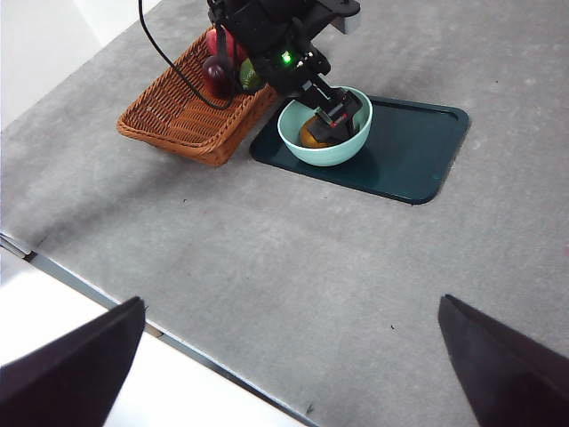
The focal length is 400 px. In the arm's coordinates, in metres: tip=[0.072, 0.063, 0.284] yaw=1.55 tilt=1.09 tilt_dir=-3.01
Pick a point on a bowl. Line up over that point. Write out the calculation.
Bowl: at (295, 115)
Going straight down, the gripper lands: below the image
Gap right in the image ≈ -0.054 m
Gap up in the image ≈ 0.381 m
Image right, in the arm's axes = (cos(yaw), sin(yaw)) = (cos(1.55), sin(1.55)) = (0.021, 1.000)
Image up, in the arm's axes = (-sin(yaw), cos(yaw)) = (-1.000, 0.021)
Move = gap right * image right + gap up * image up = -0.054 * (0.021, 1.000) + 0.381 * (-1.000, 0.021) = (-0.382, -0.046) m
Goal = tip + move = (0.072, 0.063) + (-0.382, -0.046) = (-0.310, 0.017) m
Length of the move = sqrt((-0.382)^2 + (-0.046)^2) = 0.385 m
Lined up already (within 0.02 m)? 0.385 >= 0.02, so no
